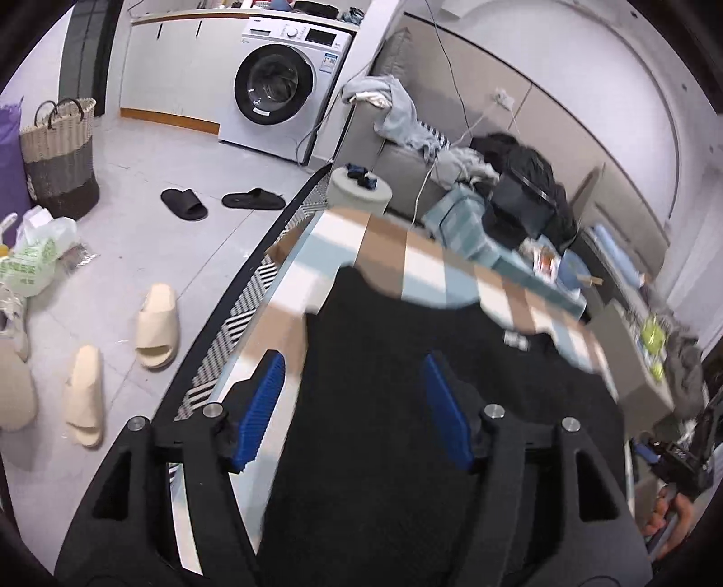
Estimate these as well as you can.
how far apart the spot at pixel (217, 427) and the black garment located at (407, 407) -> Approximately 19.5 centimeters.
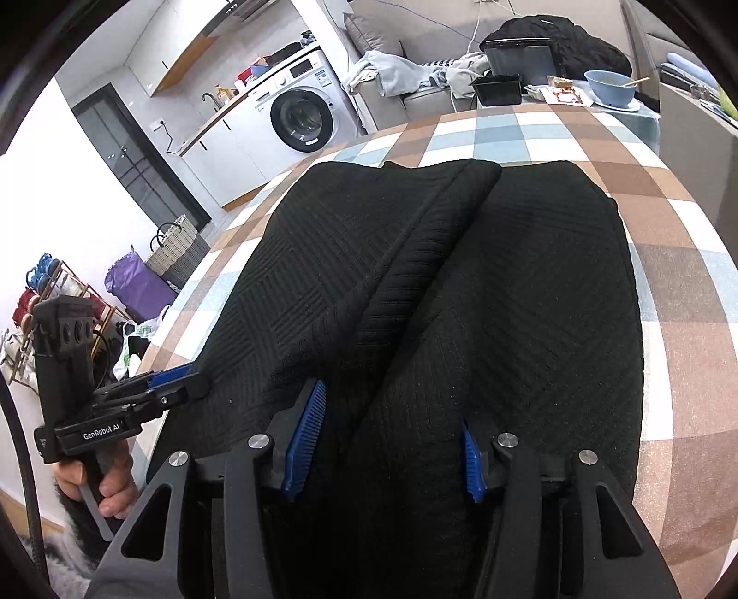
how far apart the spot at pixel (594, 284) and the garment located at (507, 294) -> Approximately 5.2 centimeters.
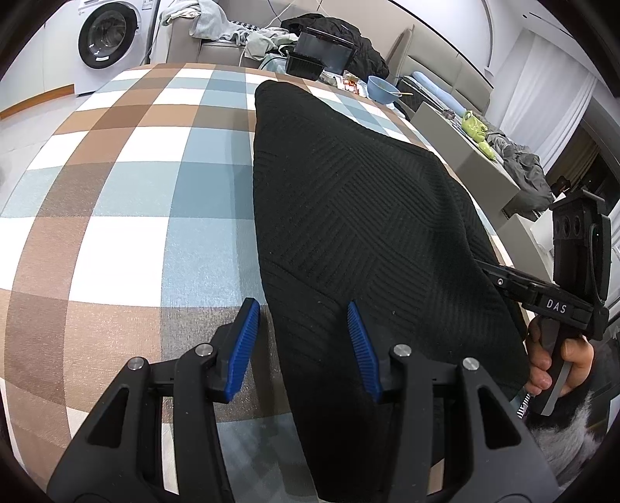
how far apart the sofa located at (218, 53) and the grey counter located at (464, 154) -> Approximately 141.7 centimeters.
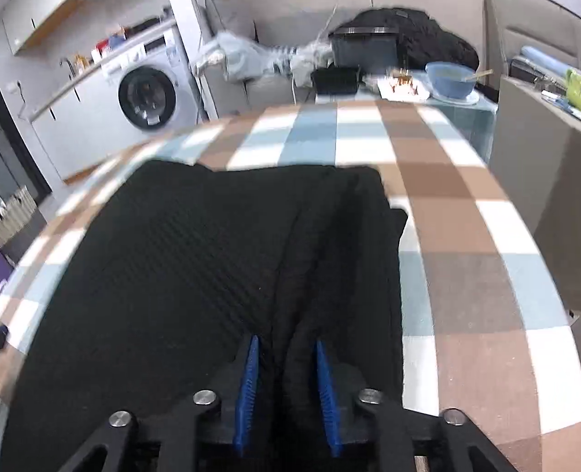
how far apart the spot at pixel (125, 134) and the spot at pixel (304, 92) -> Approximately 155.3 centimeters.
